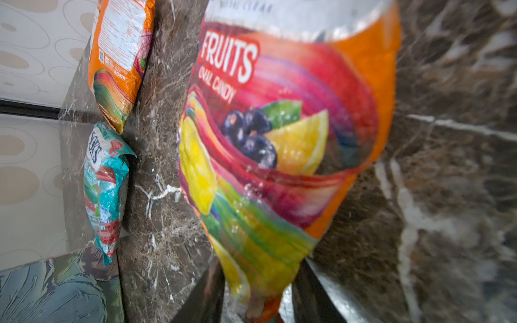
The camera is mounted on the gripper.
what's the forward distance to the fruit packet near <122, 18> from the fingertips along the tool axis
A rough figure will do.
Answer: about 17cm
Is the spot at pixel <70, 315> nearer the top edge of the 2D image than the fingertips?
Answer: no
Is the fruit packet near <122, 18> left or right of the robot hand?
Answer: left
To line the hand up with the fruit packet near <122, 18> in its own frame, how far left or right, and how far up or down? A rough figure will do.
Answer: 14cm left, 13cm up
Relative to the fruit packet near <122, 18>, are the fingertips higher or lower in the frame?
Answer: lower
